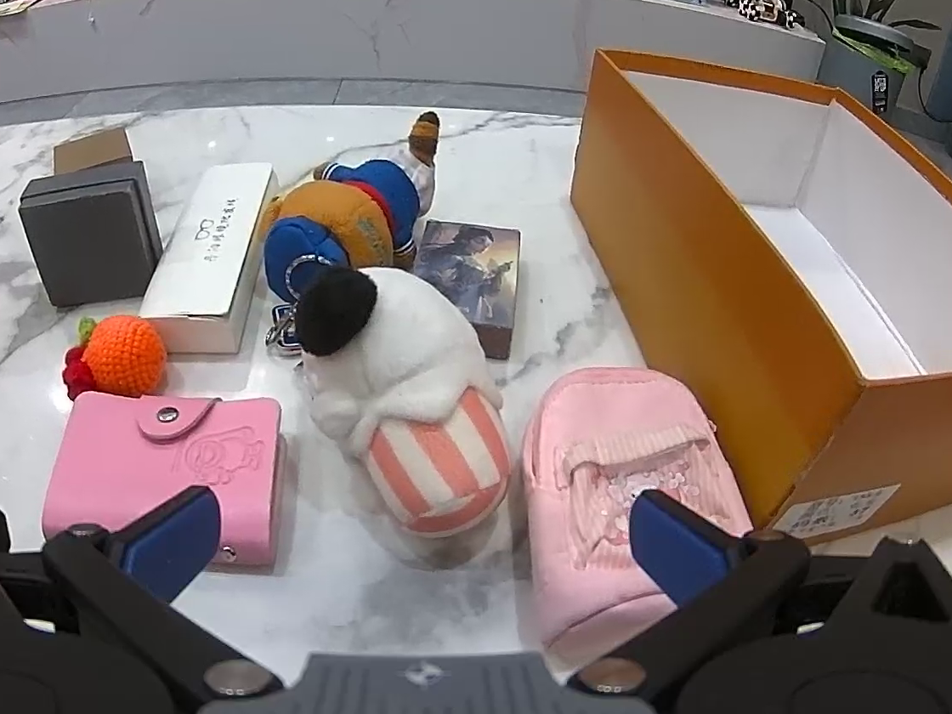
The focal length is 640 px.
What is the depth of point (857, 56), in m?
1.27
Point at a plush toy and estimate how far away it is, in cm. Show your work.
Position in the image: (406, 396)
Opposite edges: (313, 280), (500, 501)
Span in the image = √((500 − 313)² + (501 − 280)²) = 289 px
Actual span ≈ 10.2 cm
Depth = focal length × actual span / span in the image = 640 × 10.2 / 289 = 22.6 cm
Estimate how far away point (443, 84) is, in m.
1.60
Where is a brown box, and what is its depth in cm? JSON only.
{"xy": [104, 146], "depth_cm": 39.5}
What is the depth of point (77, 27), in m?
1.45
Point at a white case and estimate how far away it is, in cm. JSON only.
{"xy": [199, 296], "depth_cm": 30.5}
